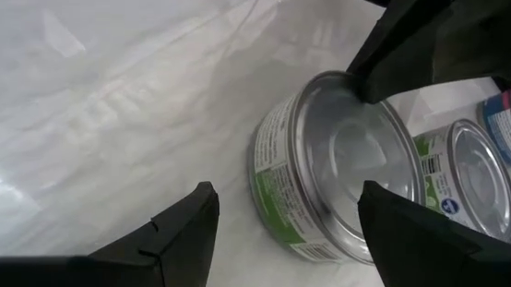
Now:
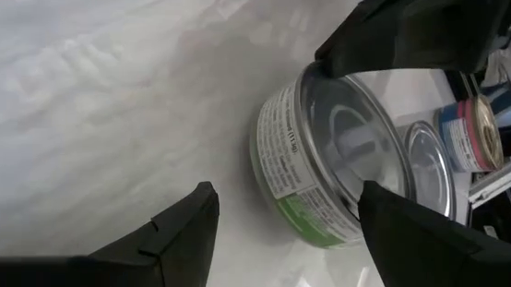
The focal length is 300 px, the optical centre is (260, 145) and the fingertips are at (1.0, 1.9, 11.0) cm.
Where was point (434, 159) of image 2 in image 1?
[483, 155]
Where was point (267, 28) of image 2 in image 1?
[290, 50]
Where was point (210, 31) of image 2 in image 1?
[236, 59]
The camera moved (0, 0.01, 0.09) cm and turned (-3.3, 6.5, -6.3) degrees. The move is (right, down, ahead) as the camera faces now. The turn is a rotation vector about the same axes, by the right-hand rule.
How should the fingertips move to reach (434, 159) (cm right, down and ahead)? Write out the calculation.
In image 1: (483, 155)
Lens distortion: small
With the camera's turn undone = (483, 155) rotated by (3.3, -6.5, 6.3) degrees = (432, 158)
Parallax in x = 432 - 434 = -2 px, too small to triangulate
Depth by eye ~ 22.0 cm
Right of the camera ~ 13.0 cm
Down from the camera ~ 1.0 cm
From the fingertips = (right, down, depth) - fingertips = (13.0, 1.0, 22.0) - (1.0, 1.9, 11.0) = (12.0, -0.9, 11.0) cm
Between the fingers? no
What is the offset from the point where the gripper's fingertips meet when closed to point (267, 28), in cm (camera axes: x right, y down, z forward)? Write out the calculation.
In image 1: (290, 50)
Lens distortion: small
With the camera's turn undone = (290, 50) rotated by (3.3, -6.5, 6.3) degrees = (268, 33)
Parallax in y = 33 - 28 = 5 px, too small to triangulate
Depth by eye ~ 17.2 cm
Right of the camera = (x - centre x) * depth / focal length = (267 - 260) * 17.2 / 300 = 0.4 cm
Down from the camera = (y - centre y) * depth / focal length = (28 - 145) * 17.2 / 300 = -6.7 cm
From the fingertips = (right, down, depth) - fingertips = (0.4, -6.7, 17.2) - (1.0, 1.9, 11.0) = (-0.6, -8.6, 6.2) cm
Between the fingers? no
